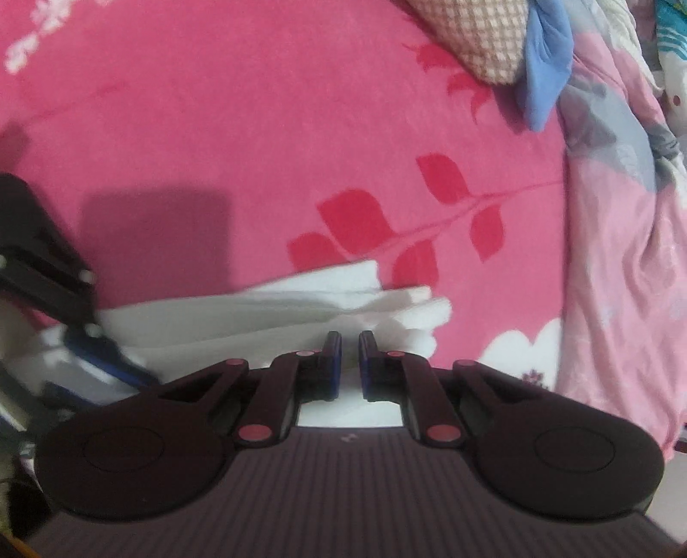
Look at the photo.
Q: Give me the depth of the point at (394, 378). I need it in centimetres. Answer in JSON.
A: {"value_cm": 9.8}
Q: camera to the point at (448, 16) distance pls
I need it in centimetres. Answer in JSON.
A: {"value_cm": 21.4}
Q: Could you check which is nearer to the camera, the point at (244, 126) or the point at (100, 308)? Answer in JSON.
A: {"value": "point at (100, 308)"}
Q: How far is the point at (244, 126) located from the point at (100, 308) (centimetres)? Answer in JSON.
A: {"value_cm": 14.1}
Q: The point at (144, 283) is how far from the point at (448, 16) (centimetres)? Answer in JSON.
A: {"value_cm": 31.7}
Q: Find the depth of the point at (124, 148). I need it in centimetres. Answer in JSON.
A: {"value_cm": 14.6}
